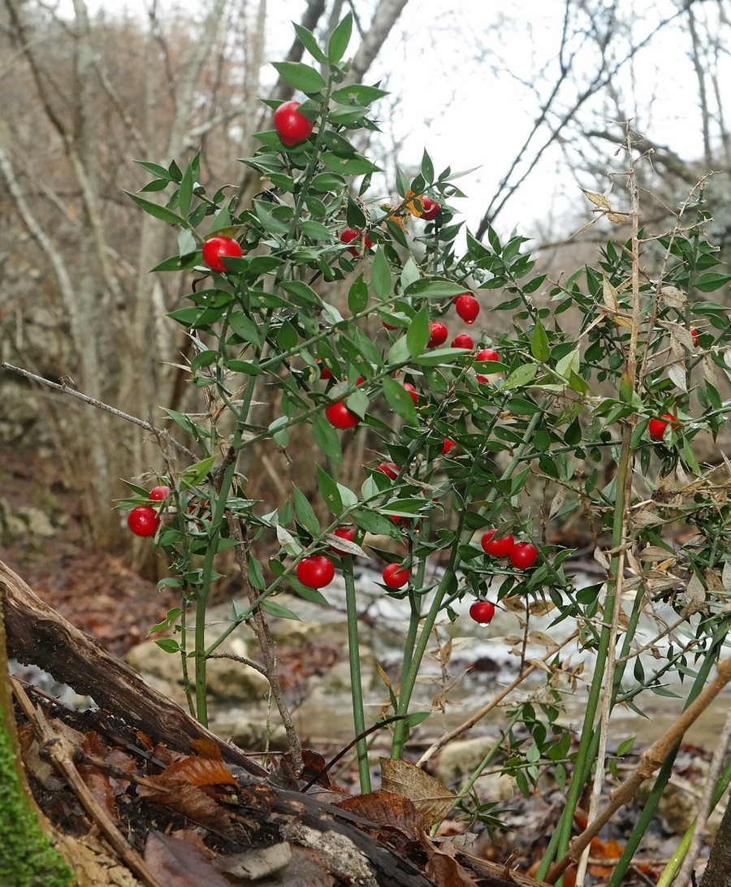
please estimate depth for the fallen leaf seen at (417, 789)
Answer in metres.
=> 0.423
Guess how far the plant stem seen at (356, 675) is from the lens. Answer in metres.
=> 0.445
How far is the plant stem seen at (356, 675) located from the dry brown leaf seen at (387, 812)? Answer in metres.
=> 0.056
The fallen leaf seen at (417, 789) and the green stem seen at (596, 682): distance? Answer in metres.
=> 0.074
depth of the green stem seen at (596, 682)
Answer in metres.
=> 0.407
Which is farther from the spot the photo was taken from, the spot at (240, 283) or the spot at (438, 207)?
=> spot at (438, 207)
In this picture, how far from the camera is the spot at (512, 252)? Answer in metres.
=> 0.437
